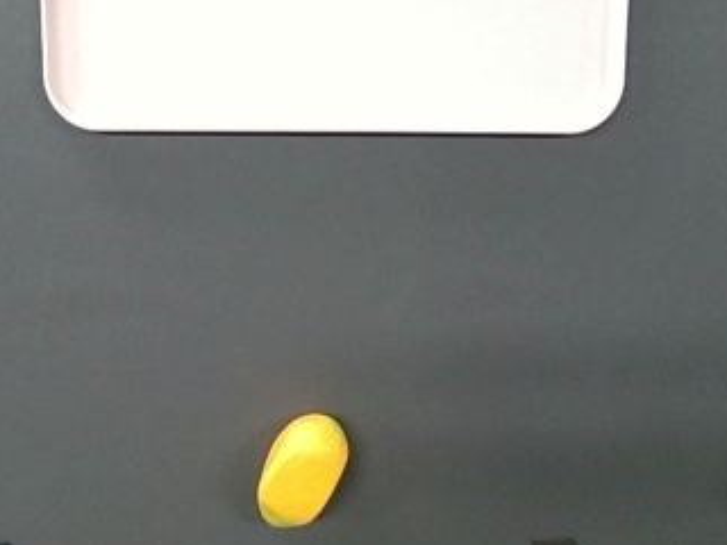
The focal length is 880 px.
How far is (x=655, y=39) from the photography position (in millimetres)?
577

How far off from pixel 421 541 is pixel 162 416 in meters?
0.20

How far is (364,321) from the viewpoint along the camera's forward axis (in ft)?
1.98

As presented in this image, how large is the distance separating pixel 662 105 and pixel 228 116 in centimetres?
28.6

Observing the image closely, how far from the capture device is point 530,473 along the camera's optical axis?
2.045 feet

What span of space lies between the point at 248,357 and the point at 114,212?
0.440 ft

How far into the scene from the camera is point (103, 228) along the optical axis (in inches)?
23.18

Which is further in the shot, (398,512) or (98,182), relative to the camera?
(398,512)

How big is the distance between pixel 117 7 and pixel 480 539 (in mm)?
441

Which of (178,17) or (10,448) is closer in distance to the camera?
(178,17)

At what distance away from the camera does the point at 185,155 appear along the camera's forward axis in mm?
582

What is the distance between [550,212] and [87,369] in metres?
0.33

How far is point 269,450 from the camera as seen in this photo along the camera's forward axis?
0.62 meters

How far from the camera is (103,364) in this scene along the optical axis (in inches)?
23.79

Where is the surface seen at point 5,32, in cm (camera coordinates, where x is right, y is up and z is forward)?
(-23.5, 15.7, 56.7)

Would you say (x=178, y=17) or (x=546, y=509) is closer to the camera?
(x=178, y=17)

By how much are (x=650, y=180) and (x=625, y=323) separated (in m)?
0.10

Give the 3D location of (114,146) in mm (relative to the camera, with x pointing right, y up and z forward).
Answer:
(-166, 84, 580)

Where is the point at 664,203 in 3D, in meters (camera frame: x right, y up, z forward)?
(0.201, 0.046, 0.595)

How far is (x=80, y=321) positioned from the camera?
0.60 m

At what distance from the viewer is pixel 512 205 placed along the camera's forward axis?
593 mm
